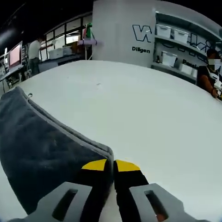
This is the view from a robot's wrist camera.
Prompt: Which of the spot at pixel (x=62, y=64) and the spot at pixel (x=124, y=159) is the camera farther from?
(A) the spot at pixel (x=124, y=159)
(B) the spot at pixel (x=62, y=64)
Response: (B)

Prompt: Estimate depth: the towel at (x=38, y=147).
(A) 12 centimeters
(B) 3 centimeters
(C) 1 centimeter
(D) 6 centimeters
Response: (A)

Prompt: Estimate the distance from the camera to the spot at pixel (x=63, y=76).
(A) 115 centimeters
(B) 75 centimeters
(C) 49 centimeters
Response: (C)

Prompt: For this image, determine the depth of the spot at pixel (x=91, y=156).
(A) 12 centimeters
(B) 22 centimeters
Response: (A)

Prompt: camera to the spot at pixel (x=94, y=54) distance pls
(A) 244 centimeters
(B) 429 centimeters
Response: (A)

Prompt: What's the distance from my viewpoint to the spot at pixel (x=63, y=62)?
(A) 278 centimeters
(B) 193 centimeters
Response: (B)

